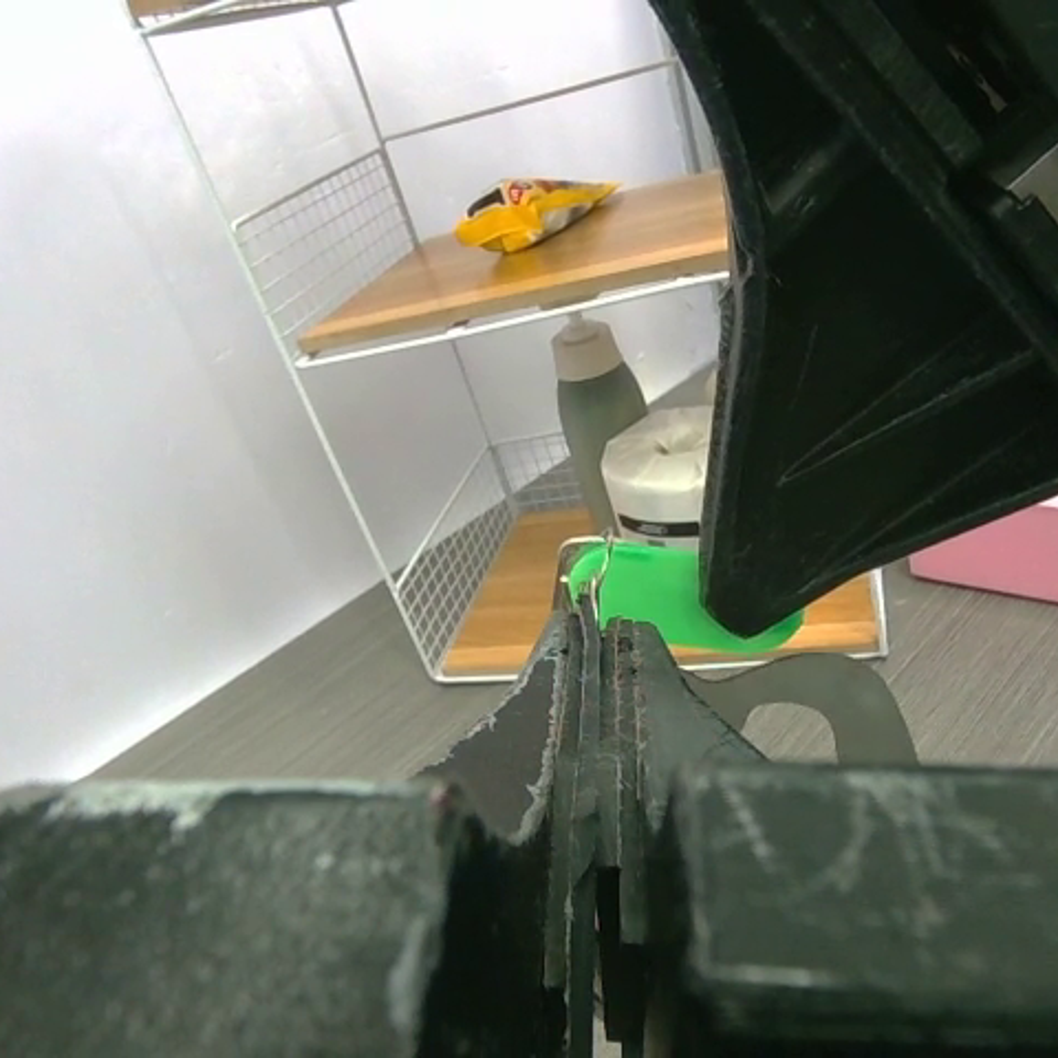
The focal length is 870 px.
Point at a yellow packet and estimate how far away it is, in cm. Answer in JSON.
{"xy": [519, 214], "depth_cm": 49.0}
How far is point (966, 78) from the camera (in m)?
0.11
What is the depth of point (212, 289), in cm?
61.9
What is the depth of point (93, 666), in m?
0.62
